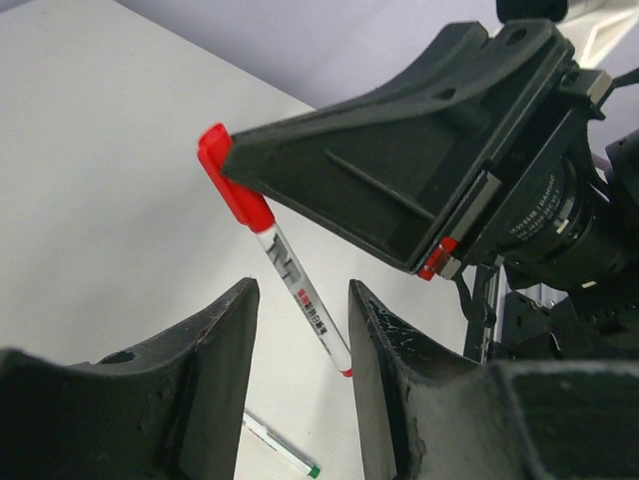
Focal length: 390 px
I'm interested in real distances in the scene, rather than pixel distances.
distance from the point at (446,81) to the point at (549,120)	41 millimetres
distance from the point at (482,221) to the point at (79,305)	336 millimetres
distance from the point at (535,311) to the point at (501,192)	409 millimetres
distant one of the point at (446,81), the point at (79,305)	The point at (79,305)
